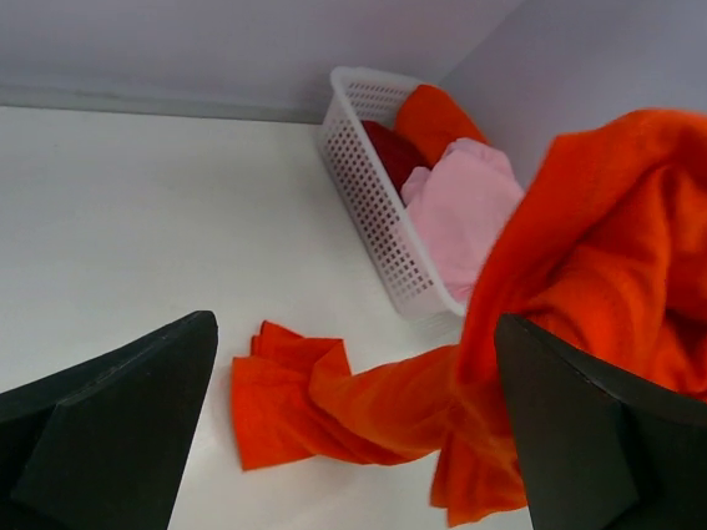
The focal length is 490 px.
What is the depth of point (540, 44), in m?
0.708
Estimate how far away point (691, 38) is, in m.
0.590
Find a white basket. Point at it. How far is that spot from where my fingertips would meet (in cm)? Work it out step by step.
Where the fingertips would meet: pixel (353, 322), depth ~ 14.9 cm
White basket: pixel (367, 94), depth ~ 66.6 cm
Ahead = object depth - fingertip depth = 66.6 - 14.9 = 51.7 cm
Right of the fingertips ~ -0.1 cm
Down from the fingertips ~ -25.3 cm
Distance = sqrt(ahead**2 + right**2 + down**2) = sqrt(51.7**2 + (-0.1)**2 + (-25.3)**2) = 57.6 cm
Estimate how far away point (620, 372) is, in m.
0.095
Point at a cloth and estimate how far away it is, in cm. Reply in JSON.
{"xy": [635, 250], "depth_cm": 15.2}
